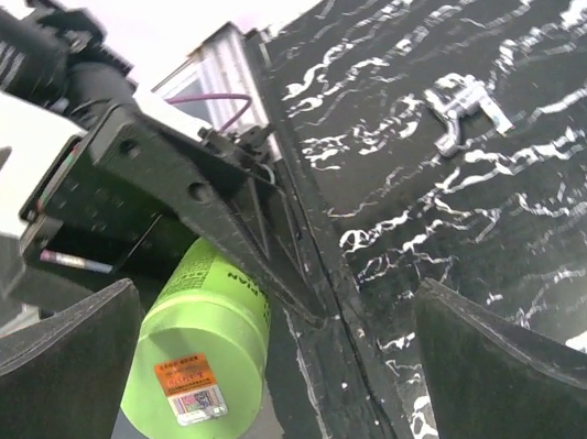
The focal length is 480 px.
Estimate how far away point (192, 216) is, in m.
0.20
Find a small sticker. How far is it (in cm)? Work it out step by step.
Position in the image: (185, 374)
Edge pixels: (167, 399), (214, 380)
Size in the image = √((214 - 167)² + (399 - 380)²) = 51 px
Physical size ≈ 1.7 cm
Distance from the camera = focal length · physical size / size in the image = 480 · 1.7 / 51 = 16.0 cm
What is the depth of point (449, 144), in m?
0.54
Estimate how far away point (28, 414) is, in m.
0.08
